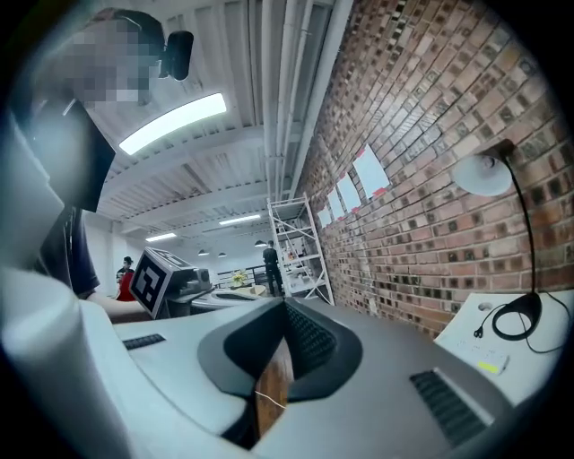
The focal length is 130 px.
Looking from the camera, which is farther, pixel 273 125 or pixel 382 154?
pixel 273 125

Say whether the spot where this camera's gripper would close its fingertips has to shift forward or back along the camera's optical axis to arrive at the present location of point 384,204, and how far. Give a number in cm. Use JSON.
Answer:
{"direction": "forward", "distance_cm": 58.8}

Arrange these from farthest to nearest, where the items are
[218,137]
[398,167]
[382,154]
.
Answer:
[218,137]
[382,154]
[398,167]

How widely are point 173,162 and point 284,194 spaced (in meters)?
2.455

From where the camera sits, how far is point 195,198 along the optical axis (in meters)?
2.885

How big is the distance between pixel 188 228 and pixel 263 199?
8.045 feet

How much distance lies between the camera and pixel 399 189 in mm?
566

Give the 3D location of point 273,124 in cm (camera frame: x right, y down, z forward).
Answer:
(-14.9, -124.1, 136.0)

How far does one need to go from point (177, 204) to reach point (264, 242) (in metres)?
2.527

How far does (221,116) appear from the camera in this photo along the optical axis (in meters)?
1.348

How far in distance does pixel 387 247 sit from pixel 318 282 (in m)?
1.238

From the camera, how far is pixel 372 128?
603 millimetres

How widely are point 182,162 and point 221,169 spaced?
830 millimetres

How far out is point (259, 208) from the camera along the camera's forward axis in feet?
13.152

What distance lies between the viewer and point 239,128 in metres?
1.607

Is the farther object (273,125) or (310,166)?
(310,166)

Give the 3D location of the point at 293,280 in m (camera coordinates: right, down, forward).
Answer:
(0.116, 0.748, 1.914)

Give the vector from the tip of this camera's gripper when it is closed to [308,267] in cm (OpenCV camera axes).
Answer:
(49.3, 78.5, 276.3)

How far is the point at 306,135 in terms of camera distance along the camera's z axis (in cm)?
152.5

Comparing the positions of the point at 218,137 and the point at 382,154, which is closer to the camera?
the point at 382,154

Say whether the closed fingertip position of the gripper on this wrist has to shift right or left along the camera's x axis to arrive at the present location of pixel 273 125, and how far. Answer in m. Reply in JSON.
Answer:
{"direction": "left", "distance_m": 0.133}

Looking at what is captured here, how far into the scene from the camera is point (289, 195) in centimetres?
335.1

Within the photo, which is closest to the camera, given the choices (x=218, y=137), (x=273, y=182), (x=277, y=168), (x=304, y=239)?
(x=218, y=137)

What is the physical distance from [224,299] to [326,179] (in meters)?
1.418

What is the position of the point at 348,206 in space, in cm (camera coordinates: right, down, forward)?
(52.6, -19.0, 106.9)

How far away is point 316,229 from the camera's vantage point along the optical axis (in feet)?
6.290

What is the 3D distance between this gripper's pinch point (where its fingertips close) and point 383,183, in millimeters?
856
